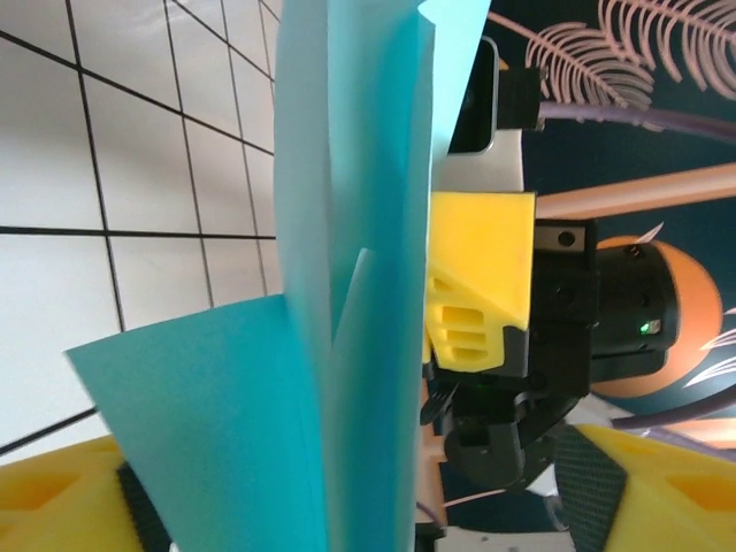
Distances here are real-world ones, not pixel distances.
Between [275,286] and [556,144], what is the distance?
0.457 meters

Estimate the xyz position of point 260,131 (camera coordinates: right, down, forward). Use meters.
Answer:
(-0.119, -0.166, 0.513)

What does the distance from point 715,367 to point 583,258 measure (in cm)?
60.3

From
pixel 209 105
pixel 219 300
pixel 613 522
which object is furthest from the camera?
pixel 209 105

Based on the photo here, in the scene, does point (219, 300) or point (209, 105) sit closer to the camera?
point (219, 300)

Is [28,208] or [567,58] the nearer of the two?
[28,208]

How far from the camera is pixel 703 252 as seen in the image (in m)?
0.609

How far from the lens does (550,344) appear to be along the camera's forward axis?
0.158 metres

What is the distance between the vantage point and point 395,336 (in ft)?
0.263

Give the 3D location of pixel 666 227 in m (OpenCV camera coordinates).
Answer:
(0.415, -0.071, 0.622)

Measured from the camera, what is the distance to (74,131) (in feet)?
0.864

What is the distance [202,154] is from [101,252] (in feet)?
0.505

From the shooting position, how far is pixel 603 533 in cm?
7.7

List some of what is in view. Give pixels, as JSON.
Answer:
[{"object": "upright paper", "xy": [345, 265]}]

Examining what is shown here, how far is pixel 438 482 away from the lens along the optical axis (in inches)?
28.66

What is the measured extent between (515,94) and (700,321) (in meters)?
0.609

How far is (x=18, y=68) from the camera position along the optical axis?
9.23 inches

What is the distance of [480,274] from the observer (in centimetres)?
11.1
